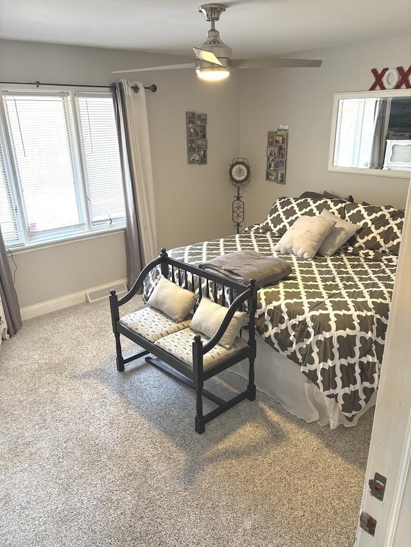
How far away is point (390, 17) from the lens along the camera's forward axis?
282 cm

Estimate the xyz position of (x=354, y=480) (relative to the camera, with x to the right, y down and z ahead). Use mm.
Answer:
(809, 1124, 2150)

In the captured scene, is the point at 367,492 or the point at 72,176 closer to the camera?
the point at 367,492

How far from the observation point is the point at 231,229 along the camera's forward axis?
18.4 feet

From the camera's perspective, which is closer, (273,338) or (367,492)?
(367,492)

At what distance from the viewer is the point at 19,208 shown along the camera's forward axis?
3781 millimetres

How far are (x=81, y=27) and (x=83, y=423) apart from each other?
9.32 ft

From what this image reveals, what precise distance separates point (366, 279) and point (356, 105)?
206 cm

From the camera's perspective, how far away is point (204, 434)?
2490mm

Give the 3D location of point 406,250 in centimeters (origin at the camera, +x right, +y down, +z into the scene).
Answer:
(36, -4, 71)

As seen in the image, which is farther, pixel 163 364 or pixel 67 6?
pixel 163 364

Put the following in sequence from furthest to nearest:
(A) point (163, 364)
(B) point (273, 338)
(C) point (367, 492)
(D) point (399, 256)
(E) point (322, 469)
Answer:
(A) point (163, 364) > (B) point (273, 338) > (E) point (322, 469) > (C) point (367, 492) > (D) point (399, 256)

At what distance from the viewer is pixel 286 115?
183 inches

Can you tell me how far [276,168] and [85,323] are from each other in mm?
2911

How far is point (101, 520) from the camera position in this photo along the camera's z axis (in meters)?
1.97

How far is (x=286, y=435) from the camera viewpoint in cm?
248

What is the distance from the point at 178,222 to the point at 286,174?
1456 mm

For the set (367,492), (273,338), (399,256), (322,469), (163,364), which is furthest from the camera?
(163,364)

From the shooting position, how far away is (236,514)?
198 centimetres

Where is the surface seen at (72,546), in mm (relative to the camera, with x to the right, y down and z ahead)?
(-623, 1276, 1854)

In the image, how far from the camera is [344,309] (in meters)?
2.50

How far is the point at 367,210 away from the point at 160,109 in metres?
2.49

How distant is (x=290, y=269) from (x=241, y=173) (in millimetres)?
2454
